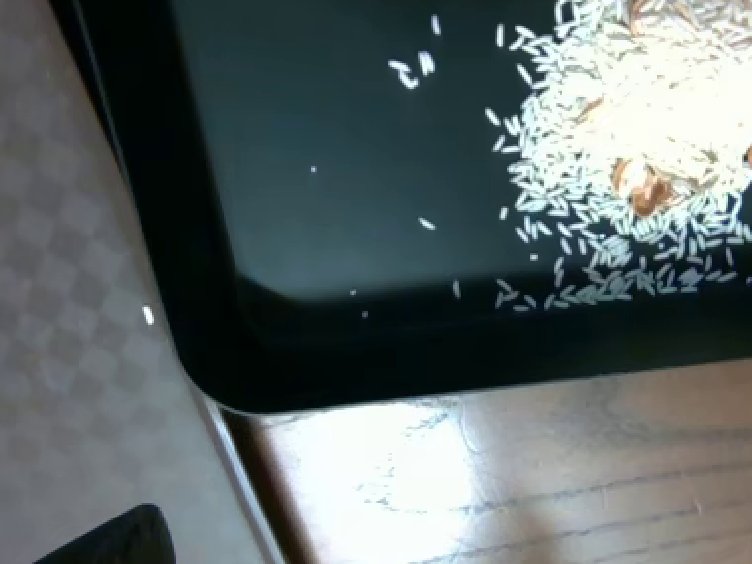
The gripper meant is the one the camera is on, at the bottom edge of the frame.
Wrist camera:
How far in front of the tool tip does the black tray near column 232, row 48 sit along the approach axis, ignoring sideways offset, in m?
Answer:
~0.150 m
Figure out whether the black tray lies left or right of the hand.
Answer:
left
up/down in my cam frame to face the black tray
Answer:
up
